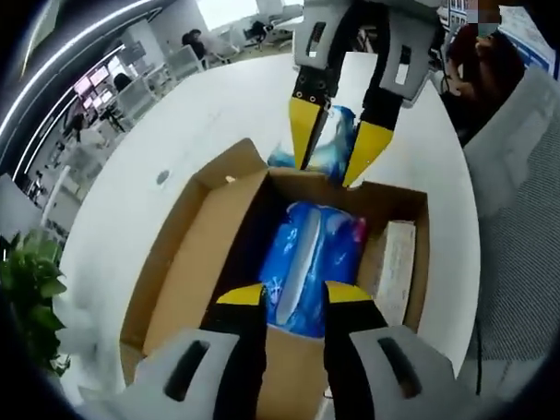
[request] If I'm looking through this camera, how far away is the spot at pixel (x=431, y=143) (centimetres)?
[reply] 25.7 cm
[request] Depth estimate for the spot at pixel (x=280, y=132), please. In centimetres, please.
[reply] 35.1 cm
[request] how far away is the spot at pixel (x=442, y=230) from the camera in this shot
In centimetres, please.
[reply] 19.1 cm
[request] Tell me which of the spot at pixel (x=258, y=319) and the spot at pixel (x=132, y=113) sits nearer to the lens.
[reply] the spot at pixel (x=258, y=319)
